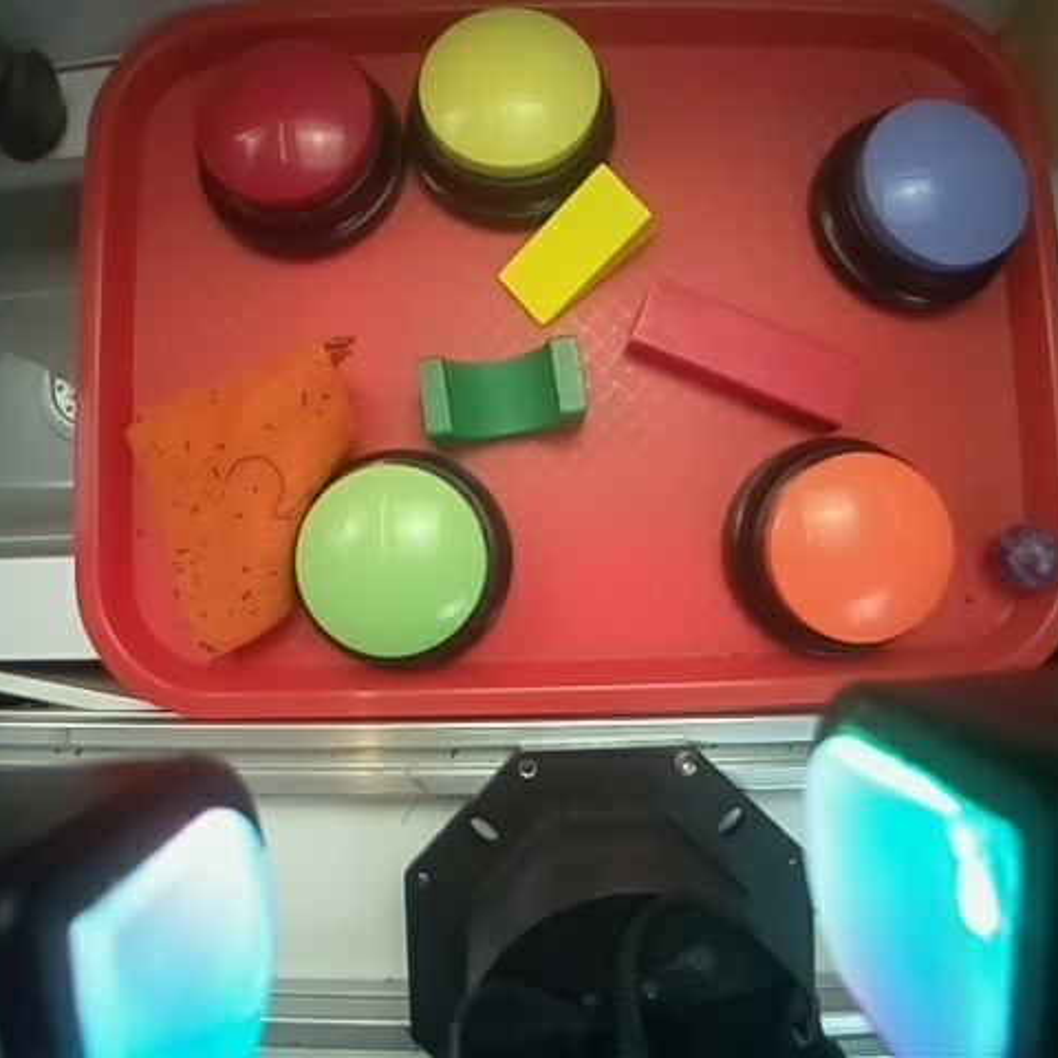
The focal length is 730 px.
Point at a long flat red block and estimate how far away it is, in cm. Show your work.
Position in the image: (746, 353)
Endpoints: (640, 314), (851, 397)
Size in the image = √((851 − 640)² + (397 − 314)²) = 227 px
Actual size ≈ 8.9 cm
Depth = focal length × actual size / size in the image = 730 × 8.9 / 227 = 28.6 cm
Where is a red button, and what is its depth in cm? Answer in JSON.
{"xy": [289, 137], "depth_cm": 26.9}
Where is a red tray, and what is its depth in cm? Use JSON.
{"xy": [600, 640], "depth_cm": 29.7}
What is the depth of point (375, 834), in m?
0.291
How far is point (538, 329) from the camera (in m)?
0.300
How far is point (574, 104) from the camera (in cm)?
27.1
